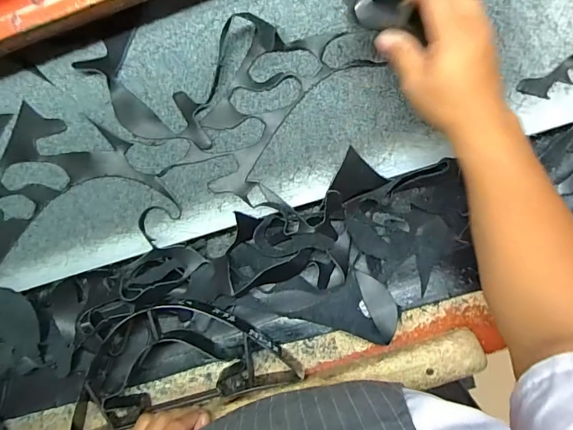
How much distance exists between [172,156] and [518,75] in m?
0.375

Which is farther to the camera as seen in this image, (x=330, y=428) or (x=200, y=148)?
(x=200, y=148)

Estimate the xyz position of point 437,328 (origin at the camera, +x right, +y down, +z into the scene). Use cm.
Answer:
(16.9, 12.8, 44.4)

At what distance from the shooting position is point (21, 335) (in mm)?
455

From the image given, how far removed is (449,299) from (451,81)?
0.784 feet

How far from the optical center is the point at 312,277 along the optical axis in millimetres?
459

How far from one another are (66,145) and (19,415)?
1.039ft

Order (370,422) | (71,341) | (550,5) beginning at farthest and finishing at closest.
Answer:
1. (71,341)
2. (550,5)
3. (370,422)

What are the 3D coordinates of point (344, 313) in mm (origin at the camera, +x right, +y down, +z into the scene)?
(65, 110, 442)

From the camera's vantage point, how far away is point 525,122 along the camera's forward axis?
41.6cm

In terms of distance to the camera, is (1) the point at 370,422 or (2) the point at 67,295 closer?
(1) the point at 370,422

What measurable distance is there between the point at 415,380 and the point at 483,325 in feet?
0.334

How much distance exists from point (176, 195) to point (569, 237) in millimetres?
370

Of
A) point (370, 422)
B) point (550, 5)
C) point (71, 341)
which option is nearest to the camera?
point (370, 422)

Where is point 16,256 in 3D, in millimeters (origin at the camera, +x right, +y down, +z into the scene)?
(-299, 47, 445)

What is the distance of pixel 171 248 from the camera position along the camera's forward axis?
0.446m

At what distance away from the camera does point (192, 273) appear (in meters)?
0.451

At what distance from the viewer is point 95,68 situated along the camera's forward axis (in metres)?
0.440

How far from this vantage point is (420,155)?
42.5 centimetres

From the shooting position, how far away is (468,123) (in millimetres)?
326

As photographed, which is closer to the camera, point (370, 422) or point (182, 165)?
point (370, 422)

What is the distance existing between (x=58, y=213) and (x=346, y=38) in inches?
14.43

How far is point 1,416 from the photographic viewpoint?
1.501 feet
